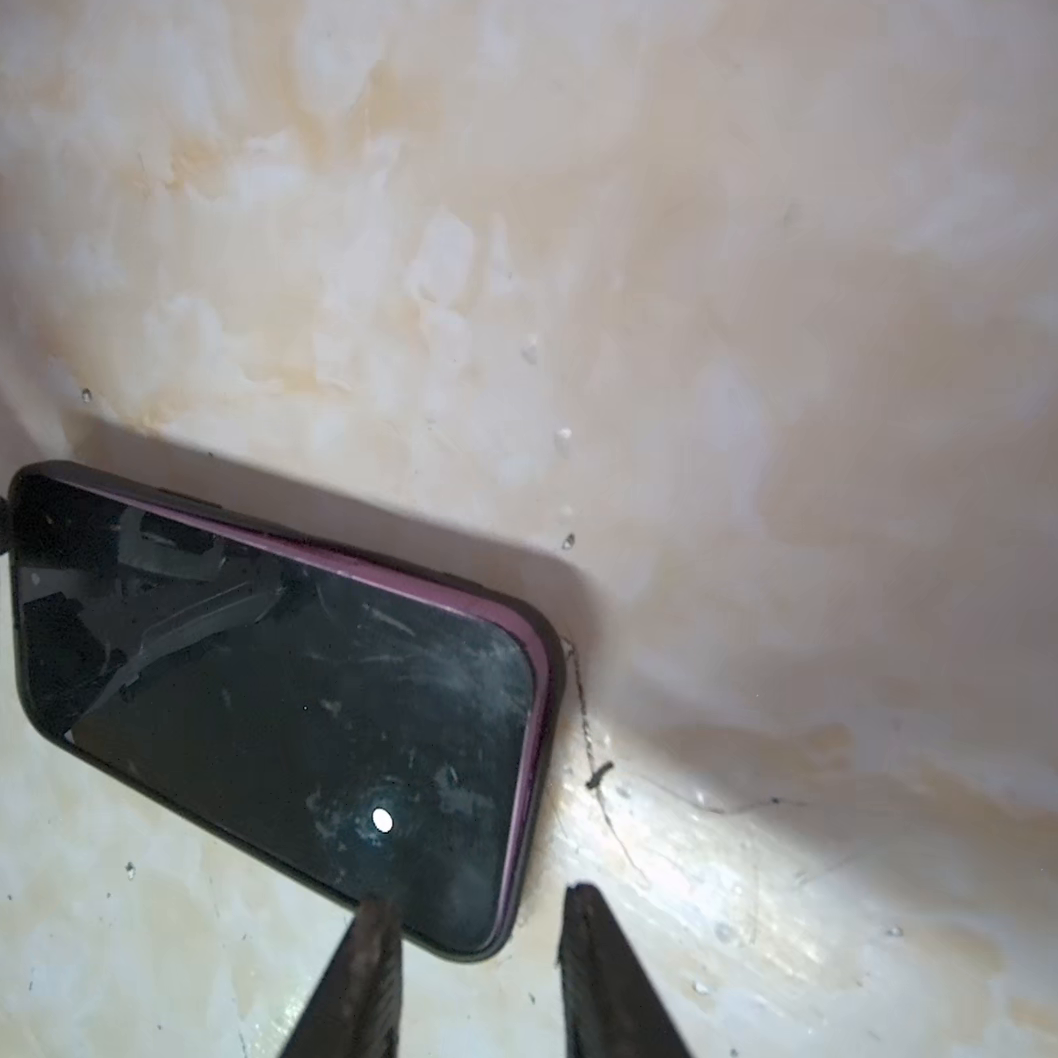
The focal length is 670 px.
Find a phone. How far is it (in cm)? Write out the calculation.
Position in the image: (320, 694)
Edge pixels: (222, 835), (312, 538)
Apparent size = √((312 − 222)² + (835 − 538)²) = 310 px
Actual size ≈ 7.4 cm
Depth = focal length × actual size ÷ apparent size = 670 × 7.4 ÷ 310 = 16.0 cm
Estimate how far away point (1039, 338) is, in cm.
9.9
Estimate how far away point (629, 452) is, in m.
0.125
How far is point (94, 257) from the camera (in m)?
0.176
